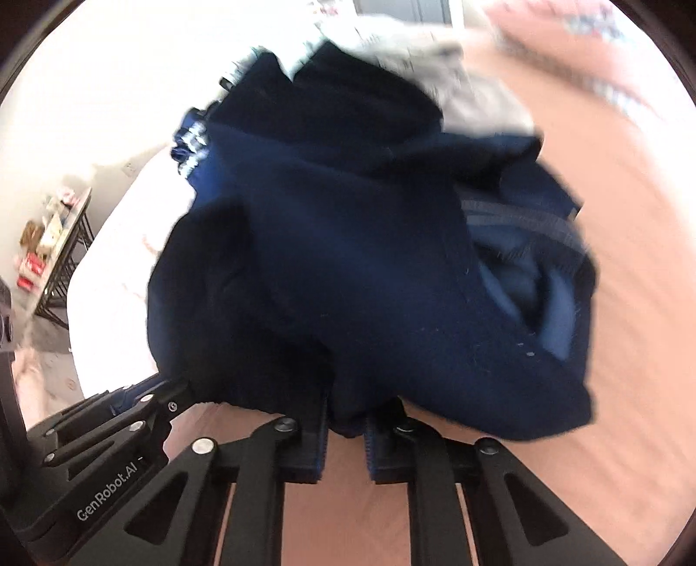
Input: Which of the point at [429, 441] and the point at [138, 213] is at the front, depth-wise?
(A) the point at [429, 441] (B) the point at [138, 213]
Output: A
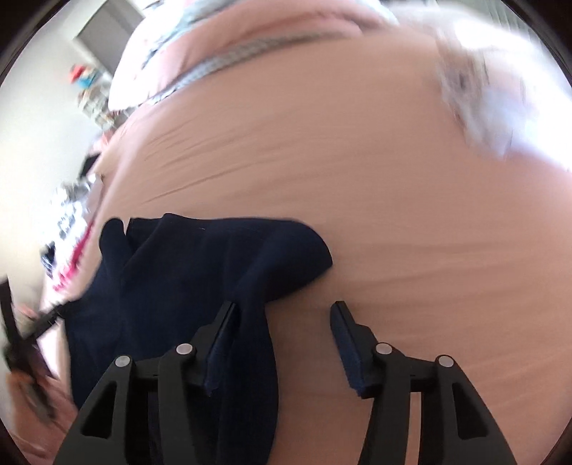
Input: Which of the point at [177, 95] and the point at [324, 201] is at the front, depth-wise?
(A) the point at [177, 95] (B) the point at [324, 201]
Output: B
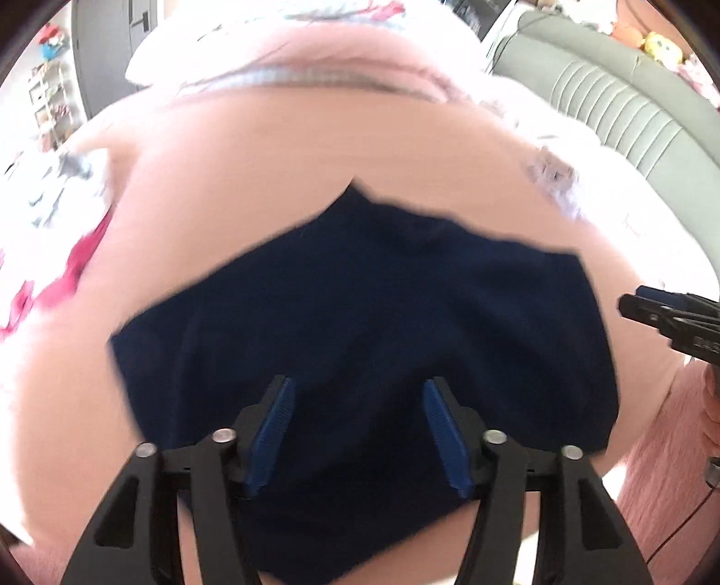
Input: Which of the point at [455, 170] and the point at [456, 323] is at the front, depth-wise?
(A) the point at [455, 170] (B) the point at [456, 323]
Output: B
